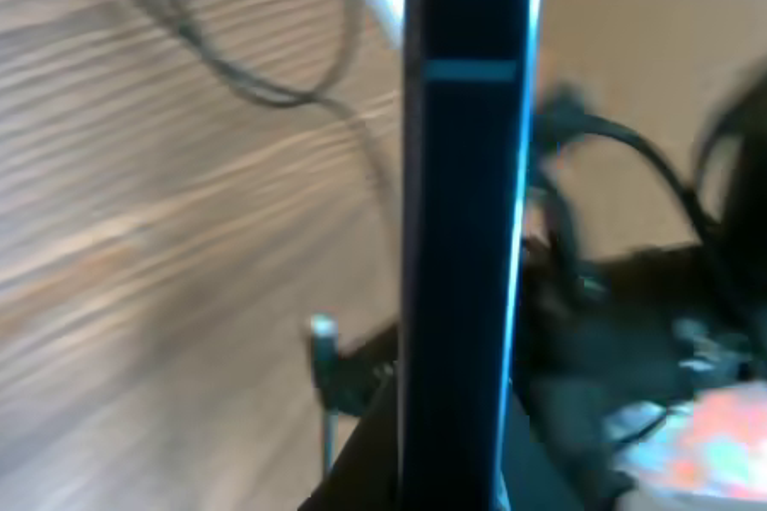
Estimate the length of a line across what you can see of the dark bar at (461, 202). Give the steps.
True size: about 1.1 cm
Endpoints: (404, 201), (521, 204)
Apparent size = sqrt((521 - 404)^2 + (204 - 201)^2) = 117 px
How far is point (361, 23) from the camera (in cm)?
48.7
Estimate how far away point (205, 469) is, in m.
0.317
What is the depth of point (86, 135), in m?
0.277
